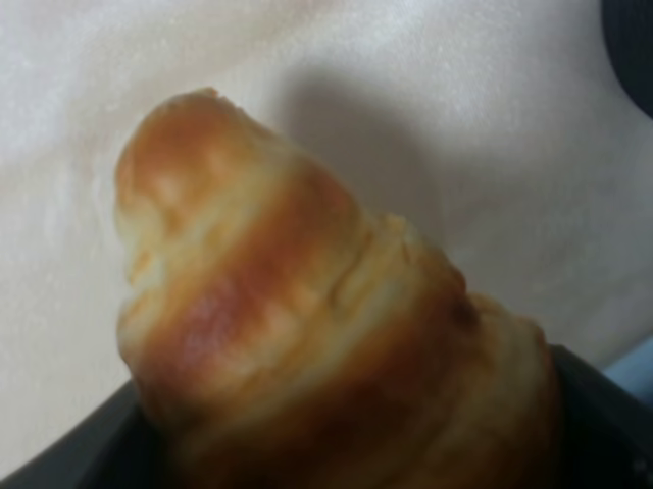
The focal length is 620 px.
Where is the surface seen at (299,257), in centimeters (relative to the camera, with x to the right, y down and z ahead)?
(-0.5, 0.1, 9.0)

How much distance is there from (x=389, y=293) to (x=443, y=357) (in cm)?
1.2

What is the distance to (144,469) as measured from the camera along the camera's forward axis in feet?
0.323

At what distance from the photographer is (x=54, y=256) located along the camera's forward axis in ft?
0.525

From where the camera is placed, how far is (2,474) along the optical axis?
18.2cm

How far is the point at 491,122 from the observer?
0.164 m

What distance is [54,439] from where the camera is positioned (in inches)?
7.09

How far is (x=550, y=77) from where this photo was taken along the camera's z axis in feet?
0.531

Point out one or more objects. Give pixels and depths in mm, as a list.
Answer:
- croissant [307, 326]: 86 mm
- beige cloth [490, 153]: 167 mm

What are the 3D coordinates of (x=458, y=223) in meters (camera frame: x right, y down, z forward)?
(0.035, -0.007, 0.173)

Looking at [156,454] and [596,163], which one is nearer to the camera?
[156,454]

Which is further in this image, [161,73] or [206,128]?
[161,73]

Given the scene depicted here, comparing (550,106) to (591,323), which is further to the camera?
(591,323)

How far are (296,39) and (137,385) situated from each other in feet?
0.294

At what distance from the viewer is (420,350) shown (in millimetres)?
89

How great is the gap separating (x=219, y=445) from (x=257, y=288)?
2.2 cm

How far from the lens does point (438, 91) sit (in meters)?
0.158

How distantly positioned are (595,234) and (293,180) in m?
0.119
